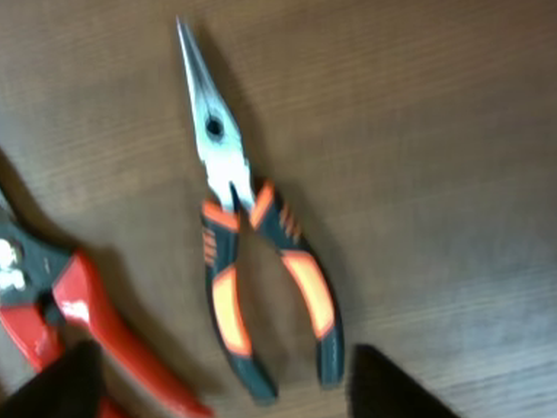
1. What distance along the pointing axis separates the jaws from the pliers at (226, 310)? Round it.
about 9 centimeters
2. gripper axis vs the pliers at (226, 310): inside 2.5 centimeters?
no
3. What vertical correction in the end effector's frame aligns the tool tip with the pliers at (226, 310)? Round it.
6 centimeters down
